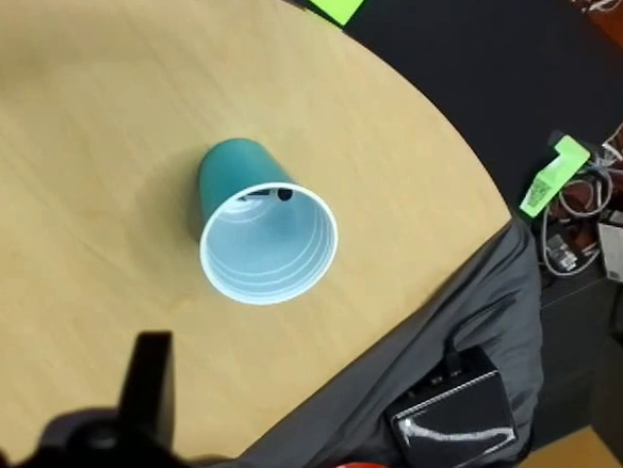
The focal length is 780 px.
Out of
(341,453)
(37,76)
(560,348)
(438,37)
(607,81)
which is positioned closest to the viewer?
(37,76)

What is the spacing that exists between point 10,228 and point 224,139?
0.185 m

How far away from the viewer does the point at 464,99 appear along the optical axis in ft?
3.079

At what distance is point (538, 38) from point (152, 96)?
20.49 inches

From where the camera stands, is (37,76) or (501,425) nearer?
(37,76)

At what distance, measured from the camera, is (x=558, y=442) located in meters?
2.110

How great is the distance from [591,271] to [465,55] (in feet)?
3.663

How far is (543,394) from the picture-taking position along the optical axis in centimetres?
204.9

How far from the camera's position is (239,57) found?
592 millimetres

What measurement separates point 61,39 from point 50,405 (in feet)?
1.121

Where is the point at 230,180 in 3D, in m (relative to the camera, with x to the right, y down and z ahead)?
(-0.057, -0.037, 0.543)

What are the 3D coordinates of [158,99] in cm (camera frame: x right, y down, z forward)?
(-11.7, -10.1, 58.8)

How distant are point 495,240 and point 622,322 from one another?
4.544ft

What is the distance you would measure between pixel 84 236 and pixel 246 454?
30.5 centimetres

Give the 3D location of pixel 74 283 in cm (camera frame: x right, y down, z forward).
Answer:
(-20.2, 4.1, 64.6)

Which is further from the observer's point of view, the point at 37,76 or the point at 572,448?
the point at 572,448

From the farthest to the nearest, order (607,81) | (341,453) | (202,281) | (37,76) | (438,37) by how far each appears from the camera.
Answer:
(607,81), (438,37), (341,453), (202,281), (37,76)

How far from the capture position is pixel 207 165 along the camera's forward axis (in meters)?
0.601

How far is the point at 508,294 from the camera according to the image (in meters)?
0.779

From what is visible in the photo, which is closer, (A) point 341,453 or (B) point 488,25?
(A) point 341,453

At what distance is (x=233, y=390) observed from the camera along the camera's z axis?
0.759 m

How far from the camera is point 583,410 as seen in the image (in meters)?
2.118

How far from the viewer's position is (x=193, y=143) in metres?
0.616
